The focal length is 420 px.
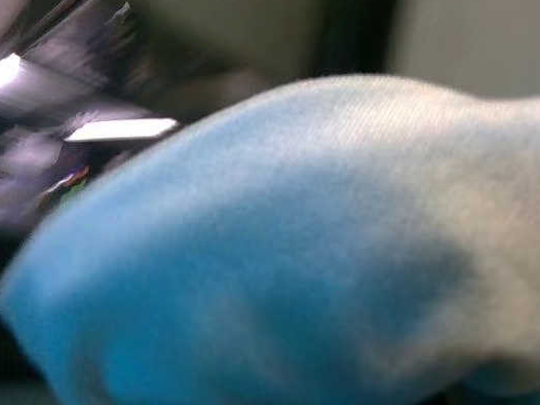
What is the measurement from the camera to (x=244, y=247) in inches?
2.26

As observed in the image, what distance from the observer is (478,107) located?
0.201 feet

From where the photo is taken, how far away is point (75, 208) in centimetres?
6.2

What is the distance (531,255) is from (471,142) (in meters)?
0.018

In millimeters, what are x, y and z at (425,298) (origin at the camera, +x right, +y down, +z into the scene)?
(21, 13, 56)

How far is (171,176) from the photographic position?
0.201 ft

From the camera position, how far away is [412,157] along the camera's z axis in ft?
0.192

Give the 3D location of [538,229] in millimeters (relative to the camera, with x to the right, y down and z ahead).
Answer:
(39, 4, 59)

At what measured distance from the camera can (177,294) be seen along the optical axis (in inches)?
2.30

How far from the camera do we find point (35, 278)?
57mm

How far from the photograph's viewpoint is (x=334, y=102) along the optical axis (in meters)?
0.062

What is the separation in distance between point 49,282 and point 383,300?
4.5 centimetres

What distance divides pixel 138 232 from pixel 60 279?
0.012 meters

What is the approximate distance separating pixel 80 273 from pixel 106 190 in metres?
0.013

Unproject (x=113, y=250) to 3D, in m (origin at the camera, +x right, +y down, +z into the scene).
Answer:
(-0.021, 0.006, 0.057)

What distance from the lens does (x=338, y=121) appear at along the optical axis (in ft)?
0.200

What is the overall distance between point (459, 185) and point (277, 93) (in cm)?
3.1
